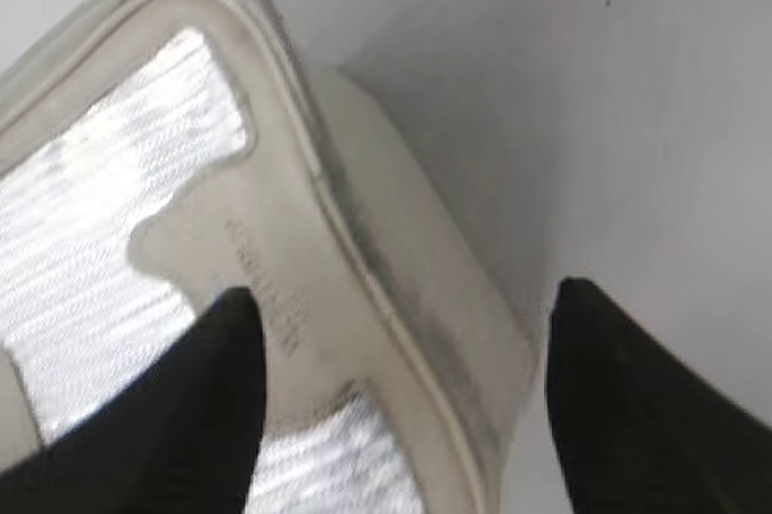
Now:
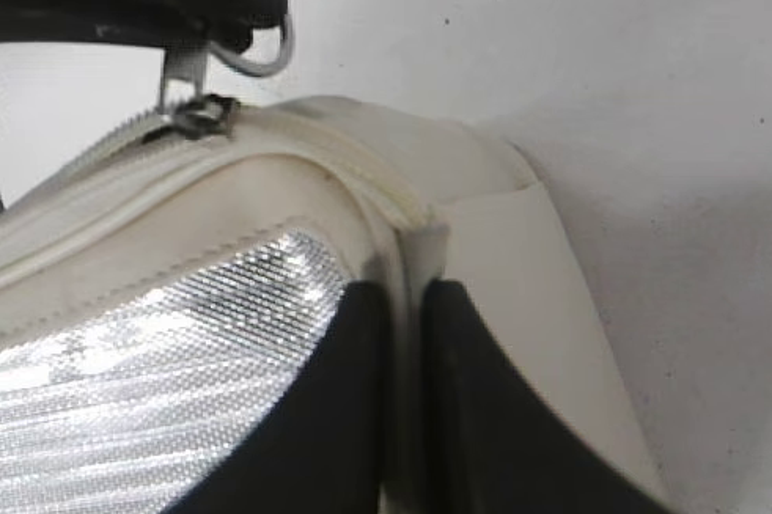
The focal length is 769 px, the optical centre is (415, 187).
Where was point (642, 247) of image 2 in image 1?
[454, 106]
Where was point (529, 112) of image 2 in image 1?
[365, 40]
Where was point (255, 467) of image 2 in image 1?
on the gripper
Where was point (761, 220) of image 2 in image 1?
[519, 69]
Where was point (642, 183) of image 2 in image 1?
[445, 65]
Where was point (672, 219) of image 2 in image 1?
[467, 83]
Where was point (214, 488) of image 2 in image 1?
on the gripper
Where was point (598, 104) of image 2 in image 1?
[407, 24]
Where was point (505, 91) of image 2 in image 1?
[347, 30]
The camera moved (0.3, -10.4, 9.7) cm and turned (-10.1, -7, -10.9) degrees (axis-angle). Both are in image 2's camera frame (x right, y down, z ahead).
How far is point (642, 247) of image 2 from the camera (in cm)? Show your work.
Match in image 1: (454, 106)
Lens distortion: small
Corrected for the turn = (454, 106) rotated by (10.1, 7, 10.9) degrees = (581, -18)
Disparity in y = -18 - 247 = -265 px
Pixels from centre = -18 - 187 = -205 px
Depth = (focal length × move down - pixels from centre × move ahead) / disparity = (769 × (-10.4) - (-205) × 9.7) / (-265) = (-7997.6 - (-1988.5)) / (-265) = -6009.1 / (-265) = 22.7 cm
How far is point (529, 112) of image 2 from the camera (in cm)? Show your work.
Match in image 1: (365, 40)
Lens distortion: small
Corrected for the turn = (365, 40) rotated by (10.1, 7, 10.9) degrees = (502, -105)
Disparity in y = -105 - 112 = -217 px
Pixels from centre = -105 - 187 = -292 px
Depth = (focal length × move down - pixels from centre × move ahead) / disparity = (769 × (-10.4) - (-292) × 9.7) / (-217) = (-7997.6 - (-2832.4)) / (-217) = -5165.2 / (-217) = 23.8 cm
